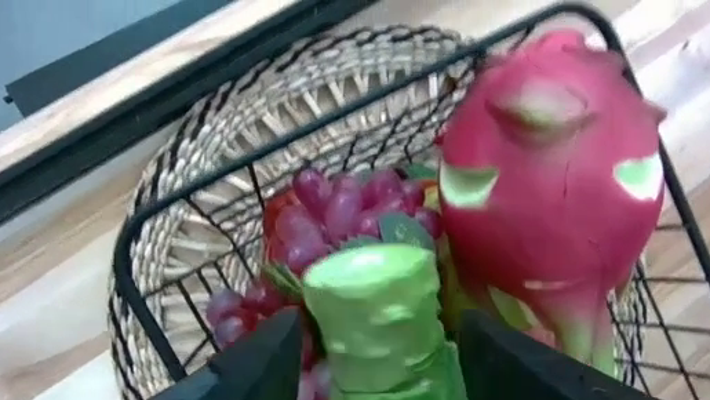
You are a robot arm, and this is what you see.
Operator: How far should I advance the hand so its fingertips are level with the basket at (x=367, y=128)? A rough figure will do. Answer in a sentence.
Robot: Projected onto the approach axis, the distance from the fingertips to the basket at (x=367, y=128) comes to 0.20m.
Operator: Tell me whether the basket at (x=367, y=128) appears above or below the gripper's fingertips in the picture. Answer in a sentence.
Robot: In the picture, the basket at (x=367, y=128) is above the gripper's fingertips.
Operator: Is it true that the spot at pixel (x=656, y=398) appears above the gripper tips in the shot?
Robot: No.
